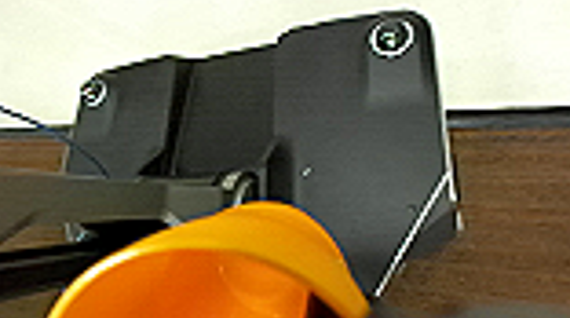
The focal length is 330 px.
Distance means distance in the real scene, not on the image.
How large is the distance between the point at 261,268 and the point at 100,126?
582 millimetres

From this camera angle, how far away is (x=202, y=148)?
56.2 cm

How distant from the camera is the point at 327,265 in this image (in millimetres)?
104

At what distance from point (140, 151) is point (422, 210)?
44.9 centimetres

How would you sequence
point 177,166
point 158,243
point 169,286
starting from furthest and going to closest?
1. point 177,166
2. point 169,286
3. point 158,243

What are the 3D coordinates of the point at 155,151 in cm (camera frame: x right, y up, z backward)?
(-21.5, 1.2, -55.1)

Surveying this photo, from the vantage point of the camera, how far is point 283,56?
0.507 metres

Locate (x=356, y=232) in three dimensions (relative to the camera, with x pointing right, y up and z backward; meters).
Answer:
(0.088, -0.090, -0.409)

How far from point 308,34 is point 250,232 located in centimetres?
45.0

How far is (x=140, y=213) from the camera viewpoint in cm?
28.1

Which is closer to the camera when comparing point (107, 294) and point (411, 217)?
point (107, 294)

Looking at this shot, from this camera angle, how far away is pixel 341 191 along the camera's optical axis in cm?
42.7

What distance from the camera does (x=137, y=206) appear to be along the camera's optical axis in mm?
277

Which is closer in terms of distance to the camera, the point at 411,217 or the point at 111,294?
the point at 111,294

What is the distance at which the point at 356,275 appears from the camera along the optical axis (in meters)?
0.394

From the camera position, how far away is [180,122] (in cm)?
58.6

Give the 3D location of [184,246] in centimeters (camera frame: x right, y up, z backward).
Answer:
(-2.8, -2.4, -9.2)

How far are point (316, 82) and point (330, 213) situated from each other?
19.0cm

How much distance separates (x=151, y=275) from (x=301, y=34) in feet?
1.486

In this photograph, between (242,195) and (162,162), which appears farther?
(162,162)

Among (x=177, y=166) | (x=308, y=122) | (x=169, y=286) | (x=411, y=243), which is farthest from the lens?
(x=177, y=166)

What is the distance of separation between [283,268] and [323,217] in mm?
341

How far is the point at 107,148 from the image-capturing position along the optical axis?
1.957 ft
